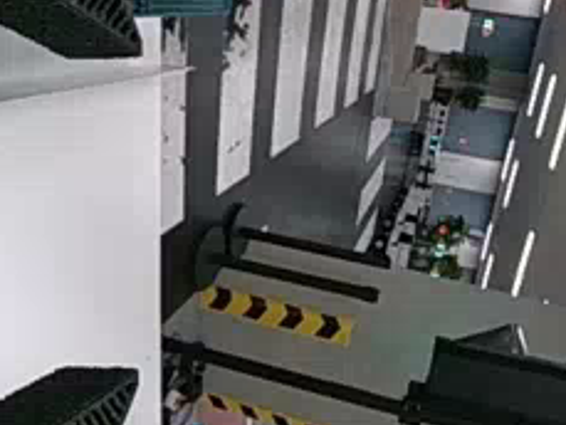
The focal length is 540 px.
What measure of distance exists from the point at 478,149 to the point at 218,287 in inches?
519.40

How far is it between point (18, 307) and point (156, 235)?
0.716ft

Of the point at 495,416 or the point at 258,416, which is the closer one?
the point at 495,416

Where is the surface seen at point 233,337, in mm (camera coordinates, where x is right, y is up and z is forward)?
(-249, -650, 2834)

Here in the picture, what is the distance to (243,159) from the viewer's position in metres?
2.980

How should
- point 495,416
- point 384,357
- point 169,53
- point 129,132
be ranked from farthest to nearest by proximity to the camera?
point 384,357 → point 169,53 → point 495,416 → point 129,132

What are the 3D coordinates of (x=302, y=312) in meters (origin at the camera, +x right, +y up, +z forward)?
(0.102, -0.489, 2.625)

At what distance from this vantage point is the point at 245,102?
283.5 cm

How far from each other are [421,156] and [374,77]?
9.102 meters

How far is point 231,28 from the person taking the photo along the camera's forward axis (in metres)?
2.489

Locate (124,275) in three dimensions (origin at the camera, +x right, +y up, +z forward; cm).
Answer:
(-18.5, -7.5, 65.8)

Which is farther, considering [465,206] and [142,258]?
[465,206]

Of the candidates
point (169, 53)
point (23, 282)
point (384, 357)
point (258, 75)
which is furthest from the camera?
point (258, 75)

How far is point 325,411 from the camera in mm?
2744

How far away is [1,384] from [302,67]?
330.3cm

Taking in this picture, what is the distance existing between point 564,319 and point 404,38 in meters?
4.875

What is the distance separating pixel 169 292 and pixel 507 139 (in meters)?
13.598

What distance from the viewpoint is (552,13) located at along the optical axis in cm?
1153.4

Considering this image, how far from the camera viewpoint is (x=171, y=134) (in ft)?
7.228

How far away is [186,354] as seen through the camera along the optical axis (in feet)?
6.275

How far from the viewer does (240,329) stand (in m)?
2.809

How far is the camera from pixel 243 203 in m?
3.126
